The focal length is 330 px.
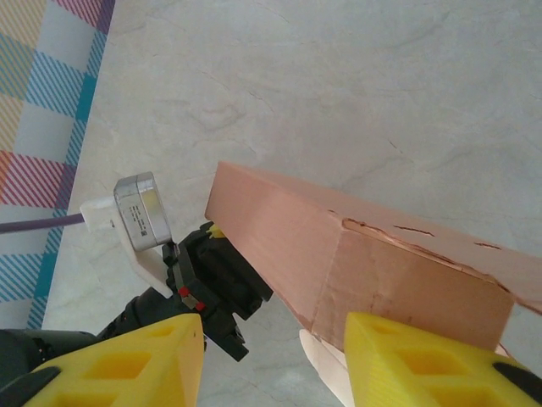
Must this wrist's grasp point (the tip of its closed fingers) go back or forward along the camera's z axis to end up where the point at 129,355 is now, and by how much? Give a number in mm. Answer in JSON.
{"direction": "back", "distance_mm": 21}

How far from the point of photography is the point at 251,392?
0.384m

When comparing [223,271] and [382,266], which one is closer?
[382,266]

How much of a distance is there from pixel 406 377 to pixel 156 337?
0.053 meters

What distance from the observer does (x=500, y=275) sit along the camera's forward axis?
0.264ft

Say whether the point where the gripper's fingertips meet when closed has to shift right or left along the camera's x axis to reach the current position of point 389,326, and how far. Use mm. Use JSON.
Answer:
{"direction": "right", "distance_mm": 28}

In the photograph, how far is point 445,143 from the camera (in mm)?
318

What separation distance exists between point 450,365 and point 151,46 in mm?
582

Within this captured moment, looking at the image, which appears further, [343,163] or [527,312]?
[343,163]

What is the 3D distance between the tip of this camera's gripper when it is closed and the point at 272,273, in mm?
42

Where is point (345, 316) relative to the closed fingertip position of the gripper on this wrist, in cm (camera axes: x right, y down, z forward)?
(2.2, -0.2, 0.5)

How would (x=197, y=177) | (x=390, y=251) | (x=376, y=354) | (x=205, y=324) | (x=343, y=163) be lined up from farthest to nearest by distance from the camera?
1. (x=197, y=177)
2. (x=343, y=163)
3. (x=205, y=324)
4. (x=390, y=251)
5. (x=376, y=354)

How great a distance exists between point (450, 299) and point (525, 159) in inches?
11.06

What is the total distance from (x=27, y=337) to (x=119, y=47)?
535mm

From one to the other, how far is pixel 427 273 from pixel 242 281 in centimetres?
16.3

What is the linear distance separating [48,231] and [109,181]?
0.651 feet

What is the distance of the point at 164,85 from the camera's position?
501 millimetres

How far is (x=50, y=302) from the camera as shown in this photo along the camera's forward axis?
0.577 metres

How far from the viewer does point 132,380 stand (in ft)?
0.199

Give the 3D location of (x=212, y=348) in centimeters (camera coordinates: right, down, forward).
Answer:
(-6.8, 18.0, 41.4)

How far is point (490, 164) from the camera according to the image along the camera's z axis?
299mm

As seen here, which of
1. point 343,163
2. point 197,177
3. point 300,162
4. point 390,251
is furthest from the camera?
point 197,177

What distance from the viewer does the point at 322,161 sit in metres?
0.374

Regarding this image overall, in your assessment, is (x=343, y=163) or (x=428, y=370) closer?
(x=428, y=370)

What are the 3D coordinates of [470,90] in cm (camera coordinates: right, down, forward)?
(19.3, -10.8, 31.2)

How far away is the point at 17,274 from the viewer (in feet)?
1.934

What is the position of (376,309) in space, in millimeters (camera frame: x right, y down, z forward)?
(31, 29, 93)
